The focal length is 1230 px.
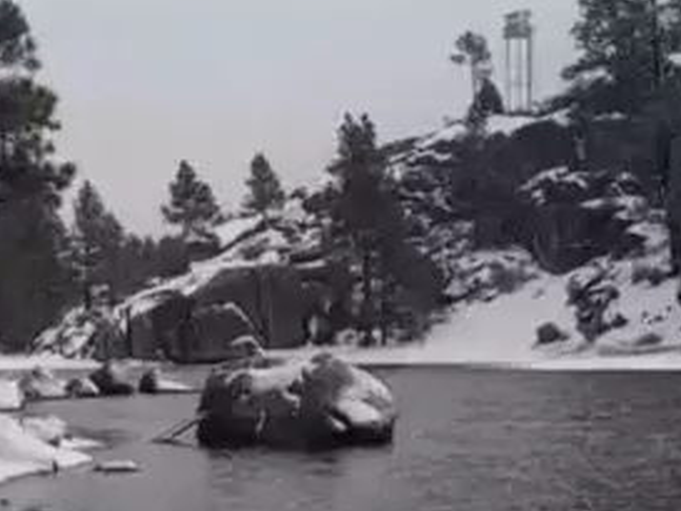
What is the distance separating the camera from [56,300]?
168 ft

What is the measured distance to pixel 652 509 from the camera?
1397cm

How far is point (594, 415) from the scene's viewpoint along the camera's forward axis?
2681 cm

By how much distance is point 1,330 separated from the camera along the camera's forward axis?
1835 inches

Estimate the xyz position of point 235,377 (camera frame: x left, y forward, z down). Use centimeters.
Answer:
(196, 2263, 227)

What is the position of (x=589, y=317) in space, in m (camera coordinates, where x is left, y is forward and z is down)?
(-13.02, 68.89, 3.52)

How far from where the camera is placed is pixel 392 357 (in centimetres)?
6690

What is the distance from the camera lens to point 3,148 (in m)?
22.7

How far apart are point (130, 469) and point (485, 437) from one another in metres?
7.53

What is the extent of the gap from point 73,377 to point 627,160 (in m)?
44.4

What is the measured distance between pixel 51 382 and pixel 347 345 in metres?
33.4

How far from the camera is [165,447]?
2149cm

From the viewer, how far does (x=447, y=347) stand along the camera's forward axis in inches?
2830

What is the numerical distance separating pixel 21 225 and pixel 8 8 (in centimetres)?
1532

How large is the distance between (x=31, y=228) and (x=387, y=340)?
40381mm

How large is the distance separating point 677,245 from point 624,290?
6.54 metres

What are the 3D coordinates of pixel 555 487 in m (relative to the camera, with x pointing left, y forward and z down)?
(-2.64, 15.89, 2.94)

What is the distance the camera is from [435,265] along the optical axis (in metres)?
78.4
